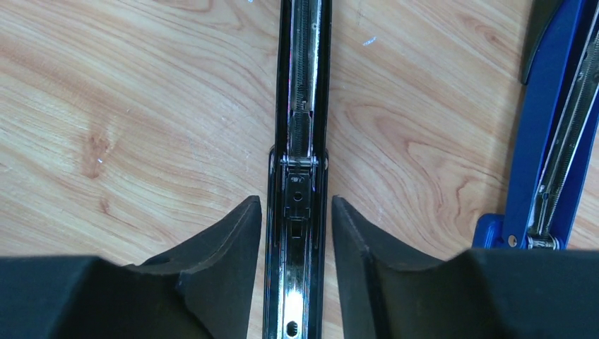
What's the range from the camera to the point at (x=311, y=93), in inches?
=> 5.4 in
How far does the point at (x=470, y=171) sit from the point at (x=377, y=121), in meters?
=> 0.060 m
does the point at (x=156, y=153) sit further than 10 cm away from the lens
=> yes
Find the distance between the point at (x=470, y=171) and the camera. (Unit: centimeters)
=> 16.8 cm
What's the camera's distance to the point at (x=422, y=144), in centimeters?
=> 16.6 cm
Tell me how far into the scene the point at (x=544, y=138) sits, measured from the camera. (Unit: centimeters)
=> 14.0 cm
